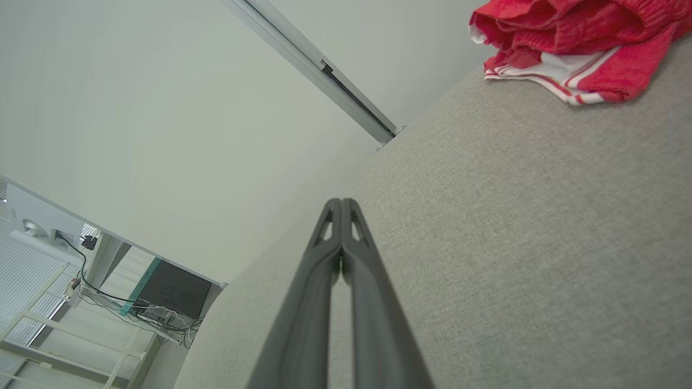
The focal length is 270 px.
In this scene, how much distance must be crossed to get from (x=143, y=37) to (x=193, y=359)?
724 millimetres

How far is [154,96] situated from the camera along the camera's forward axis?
689mm

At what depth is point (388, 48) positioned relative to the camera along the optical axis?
1.967ft

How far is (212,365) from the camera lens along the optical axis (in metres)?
0.431

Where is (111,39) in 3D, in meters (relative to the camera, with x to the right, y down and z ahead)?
(-0.552, -0.356, 0.605)

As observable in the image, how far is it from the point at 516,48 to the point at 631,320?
0.235 metres

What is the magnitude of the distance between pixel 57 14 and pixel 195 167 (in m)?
0.465

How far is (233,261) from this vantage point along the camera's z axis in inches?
43.92

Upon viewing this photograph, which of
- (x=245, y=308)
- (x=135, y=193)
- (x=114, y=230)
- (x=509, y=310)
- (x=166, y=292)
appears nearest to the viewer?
(x=509, y=310)

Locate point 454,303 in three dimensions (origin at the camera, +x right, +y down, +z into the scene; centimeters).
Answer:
(7.7, 8.0, 18.4)

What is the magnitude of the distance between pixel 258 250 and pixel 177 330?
1.483 m

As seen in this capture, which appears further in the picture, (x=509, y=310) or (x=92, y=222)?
(x=92, y=222)

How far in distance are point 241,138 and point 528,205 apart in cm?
72.6

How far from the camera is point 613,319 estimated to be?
12.2 centimetres

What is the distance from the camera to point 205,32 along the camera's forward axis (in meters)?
0.593

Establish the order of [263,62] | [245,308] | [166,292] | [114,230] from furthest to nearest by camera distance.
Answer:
[166,292]
[114,230]
[263,62]
[245,308]

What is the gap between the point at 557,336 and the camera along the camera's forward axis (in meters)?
0.134

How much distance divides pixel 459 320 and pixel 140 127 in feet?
2.987

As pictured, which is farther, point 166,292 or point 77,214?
point 166,292

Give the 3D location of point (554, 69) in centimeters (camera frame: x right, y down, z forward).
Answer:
(17.8, -10.2, 21.9)

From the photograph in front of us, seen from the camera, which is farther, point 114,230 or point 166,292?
point 166,292

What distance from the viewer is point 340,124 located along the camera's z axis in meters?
0.717

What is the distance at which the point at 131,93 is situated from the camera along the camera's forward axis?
27.02 inches
